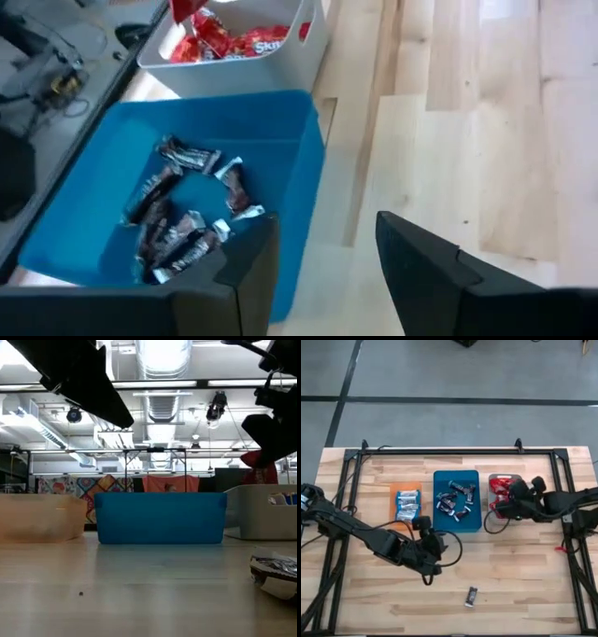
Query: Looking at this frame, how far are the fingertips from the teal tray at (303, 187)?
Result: About 12.9 cm.
